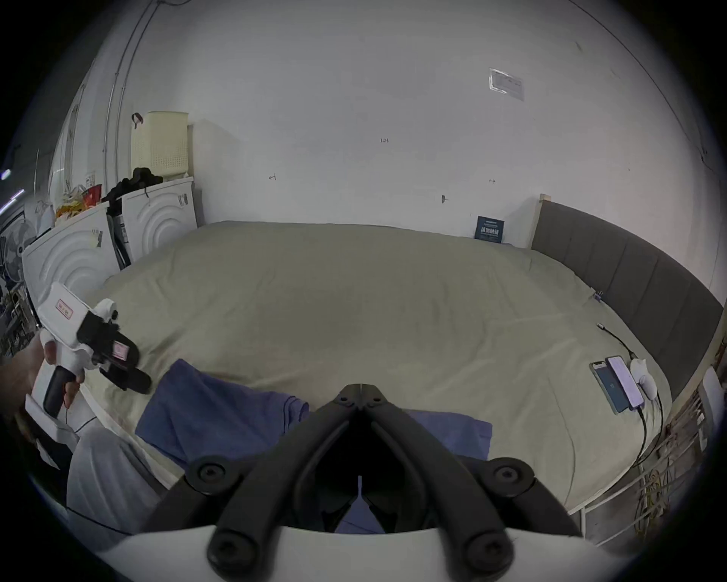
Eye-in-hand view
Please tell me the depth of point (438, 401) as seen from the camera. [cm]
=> 26.1
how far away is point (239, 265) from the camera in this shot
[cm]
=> 58.4
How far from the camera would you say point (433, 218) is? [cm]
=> 111.0
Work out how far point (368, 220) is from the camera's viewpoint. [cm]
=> 116.7
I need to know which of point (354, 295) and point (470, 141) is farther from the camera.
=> point (470, 141)
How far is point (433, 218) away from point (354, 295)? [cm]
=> 86.3
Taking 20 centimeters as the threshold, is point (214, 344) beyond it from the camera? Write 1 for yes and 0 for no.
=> 1
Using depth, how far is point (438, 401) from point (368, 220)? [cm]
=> 106.1
